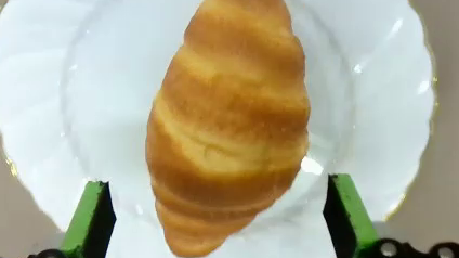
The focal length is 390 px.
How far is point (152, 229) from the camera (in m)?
0.212
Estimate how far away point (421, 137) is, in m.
0.166
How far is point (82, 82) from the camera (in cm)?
18.7
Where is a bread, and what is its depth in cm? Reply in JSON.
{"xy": [226, 131], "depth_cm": 14.2}
